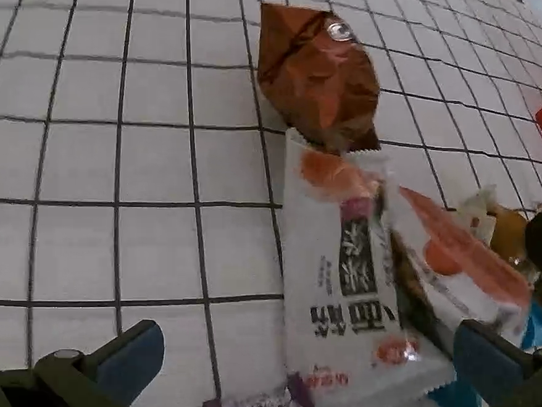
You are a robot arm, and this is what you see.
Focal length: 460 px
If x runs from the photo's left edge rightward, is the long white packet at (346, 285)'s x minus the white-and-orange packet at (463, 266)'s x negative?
Yes.
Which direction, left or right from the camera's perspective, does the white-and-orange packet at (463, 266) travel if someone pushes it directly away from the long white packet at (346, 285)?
Right.
